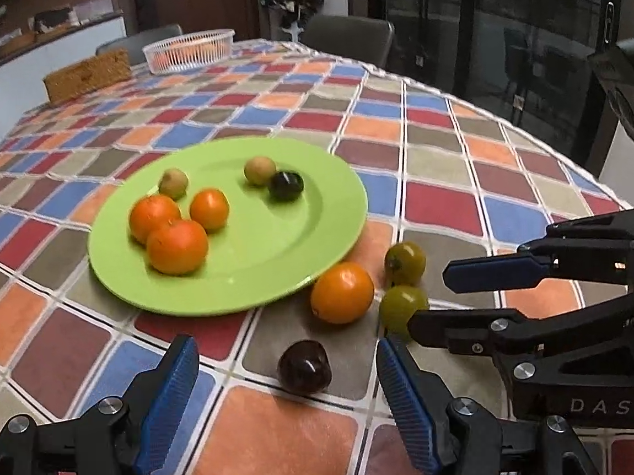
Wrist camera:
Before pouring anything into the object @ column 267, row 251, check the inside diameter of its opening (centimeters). 19.7 centimetres
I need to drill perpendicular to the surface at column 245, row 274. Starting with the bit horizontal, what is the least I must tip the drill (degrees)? 68°
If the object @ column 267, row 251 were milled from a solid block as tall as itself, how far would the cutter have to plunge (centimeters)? 1.6 centimetres
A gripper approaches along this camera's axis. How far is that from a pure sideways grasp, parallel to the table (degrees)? 41°
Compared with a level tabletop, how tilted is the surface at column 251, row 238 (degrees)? 1°
